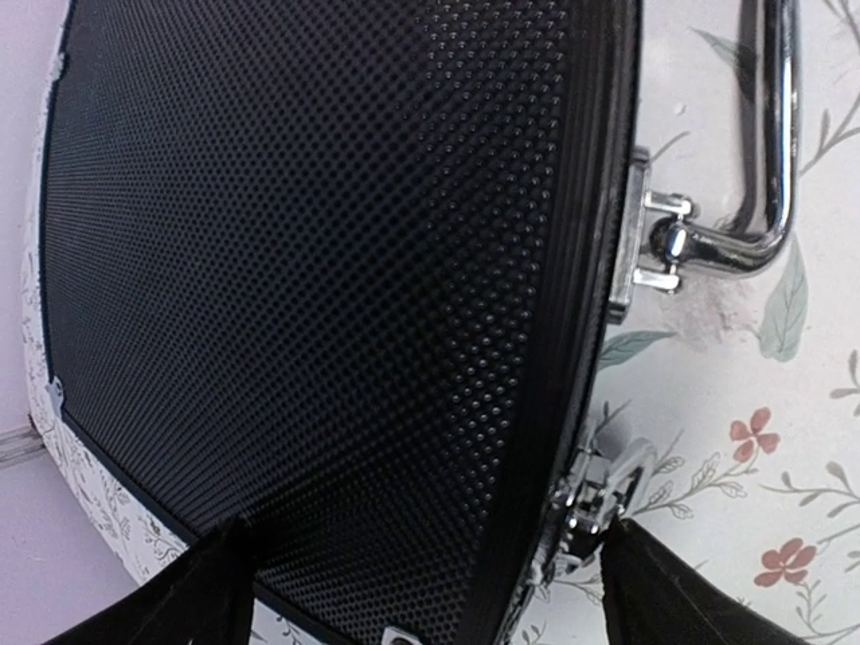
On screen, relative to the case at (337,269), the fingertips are lower.
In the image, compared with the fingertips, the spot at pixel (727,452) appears higher.
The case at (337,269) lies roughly 7 centimetres from the fingertips.
